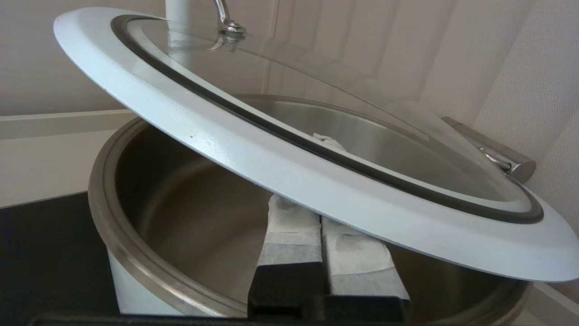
(1) Which is the more faraway one, the spot at x=520, y=81 or the spot at x=27, y=38?
Solution: spot at x=27, y=38
(2) I want to know how far the spot at x=88, y=160 is from the camera. Answer in cm.
Solution: 37.9
(3) What's the camera depth reading for the spot at x=87, y=299, in cm?
Solution: 21.4
(4) Depth of the spot at x=63, y=251 from the viewer, in cm?
Solution: 24.8
(5) what depth is the spot at x=320, y=22 at
Answer in cm.
Solution: 51.3
(6) Please determine how far apart the spot at x=88, y=160 and the spot at x=520, y=81 are. Answer in cm.
Solution: 51.8
